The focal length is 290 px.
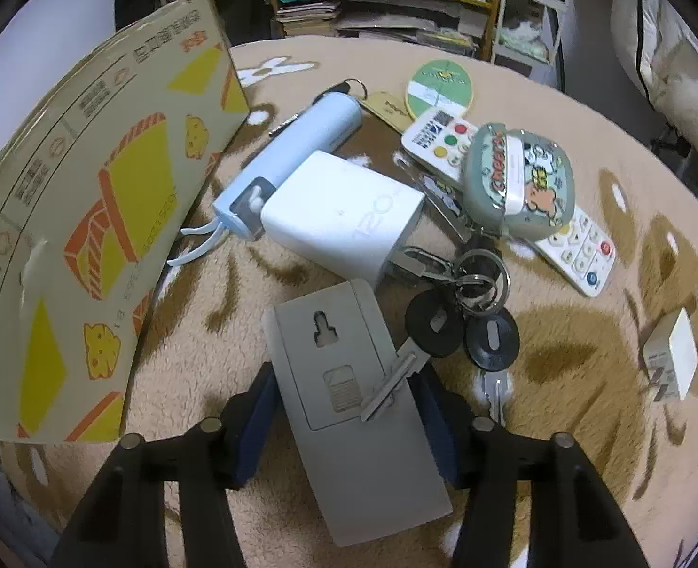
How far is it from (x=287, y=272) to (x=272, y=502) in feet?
0.35

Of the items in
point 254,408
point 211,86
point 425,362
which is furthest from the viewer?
point 211,86

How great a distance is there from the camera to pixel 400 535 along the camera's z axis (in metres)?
0.09

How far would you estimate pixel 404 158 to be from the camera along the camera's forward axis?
6.39 inches

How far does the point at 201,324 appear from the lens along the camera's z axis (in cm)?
13.0

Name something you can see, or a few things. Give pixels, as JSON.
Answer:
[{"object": "cardboard box", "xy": [89, 245]}]

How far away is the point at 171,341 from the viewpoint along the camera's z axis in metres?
0.13

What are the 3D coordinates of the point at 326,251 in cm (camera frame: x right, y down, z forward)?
(-0.9, -1.4, 12.2)

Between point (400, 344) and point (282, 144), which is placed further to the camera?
point (282, 144)

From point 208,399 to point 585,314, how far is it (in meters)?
0.20

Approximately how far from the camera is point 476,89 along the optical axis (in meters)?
0.20

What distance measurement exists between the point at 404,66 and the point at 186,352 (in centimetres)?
29.1

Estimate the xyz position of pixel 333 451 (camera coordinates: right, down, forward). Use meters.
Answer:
(-0.005, 0.060, 0.092)

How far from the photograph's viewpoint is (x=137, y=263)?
0.383 feet

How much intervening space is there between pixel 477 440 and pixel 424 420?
0.093 feet

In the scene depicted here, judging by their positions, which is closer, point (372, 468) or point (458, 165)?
point (372, 468)

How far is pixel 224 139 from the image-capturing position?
166mm

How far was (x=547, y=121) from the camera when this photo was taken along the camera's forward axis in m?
0.18
